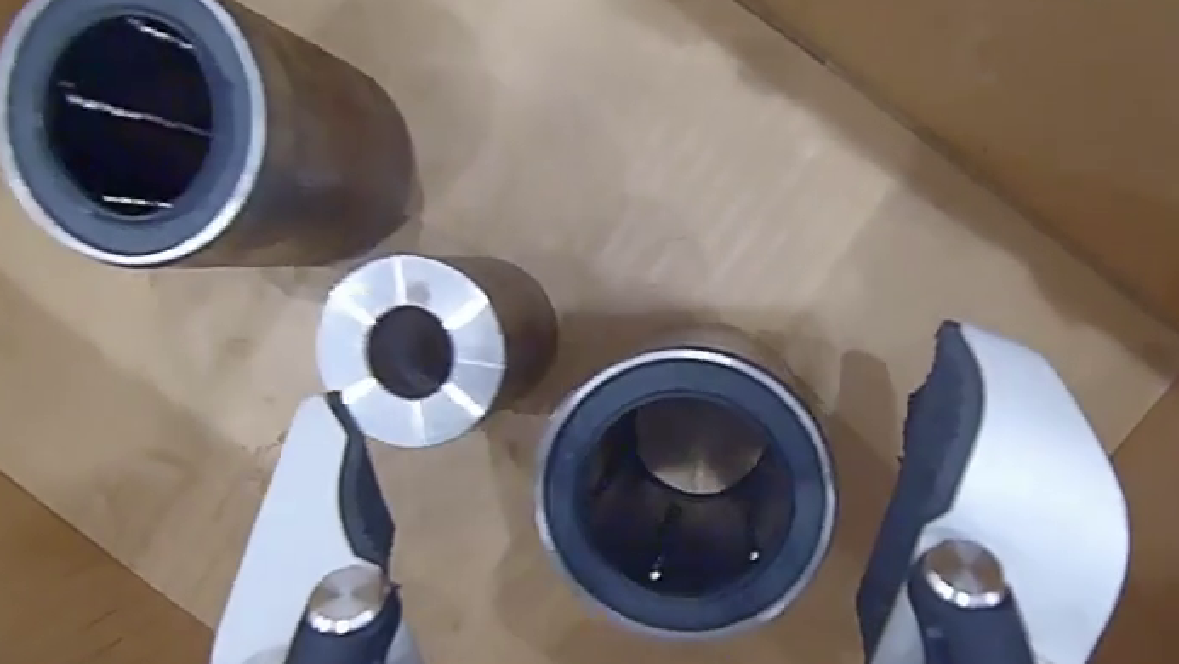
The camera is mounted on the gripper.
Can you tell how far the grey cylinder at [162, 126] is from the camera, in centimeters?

16.1 centimeters.

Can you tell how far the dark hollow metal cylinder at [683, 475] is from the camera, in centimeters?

20.4 centimeters.

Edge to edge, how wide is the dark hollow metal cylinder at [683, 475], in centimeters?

5.1 centimeters.

